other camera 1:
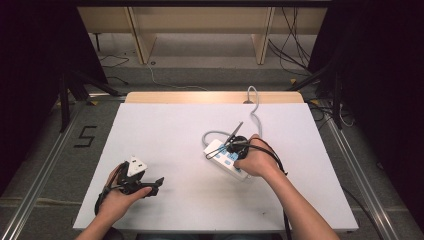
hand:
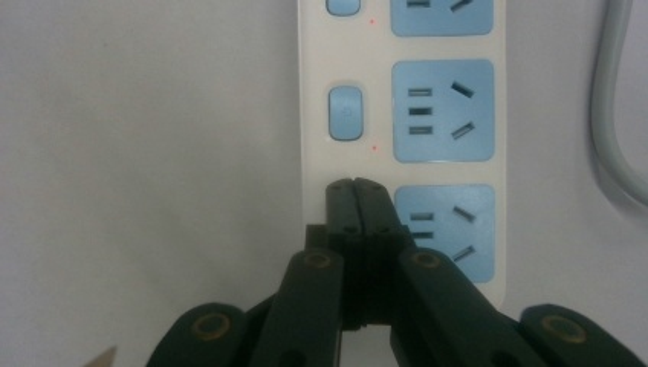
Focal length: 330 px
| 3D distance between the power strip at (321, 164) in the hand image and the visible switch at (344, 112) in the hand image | 0.019 m |
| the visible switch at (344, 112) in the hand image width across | 0.011 m |
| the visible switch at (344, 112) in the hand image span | 0.018 m |
